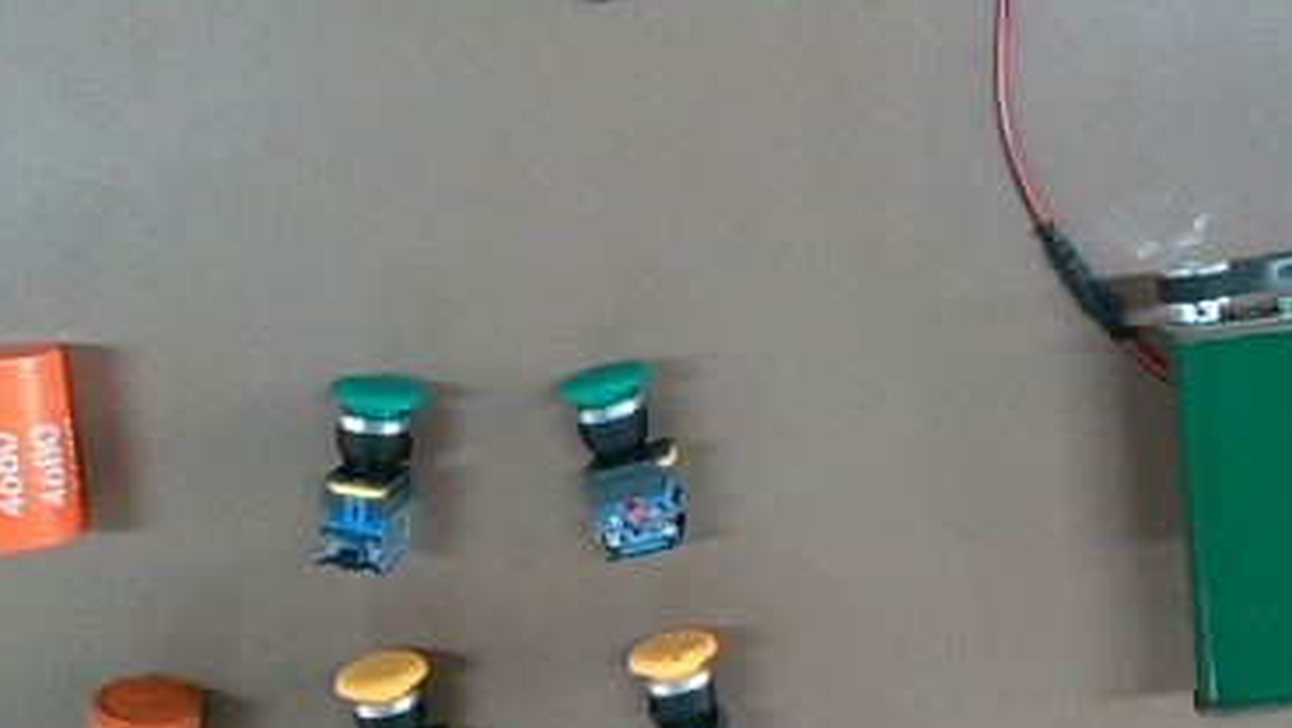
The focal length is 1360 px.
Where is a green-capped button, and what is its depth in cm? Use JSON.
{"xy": [610, 383], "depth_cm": 55.8}
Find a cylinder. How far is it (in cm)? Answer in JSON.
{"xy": [5, 393], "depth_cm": 54.4}
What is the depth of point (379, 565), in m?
0.571
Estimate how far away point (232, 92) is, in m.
0.557
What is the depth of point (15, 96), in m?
0.557
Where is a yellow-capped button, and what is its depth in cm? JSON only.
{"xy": [386, 673], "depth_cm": 59.0}
